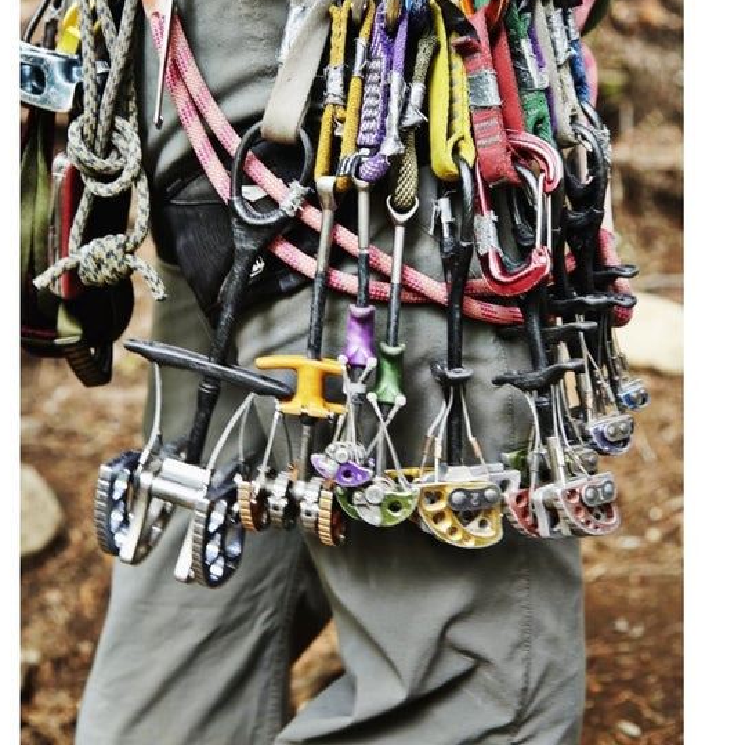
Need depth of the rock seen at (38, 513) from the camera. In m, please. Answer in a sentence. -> The image puts the rock seen at (38, 513) at a depth of 1.98 m.
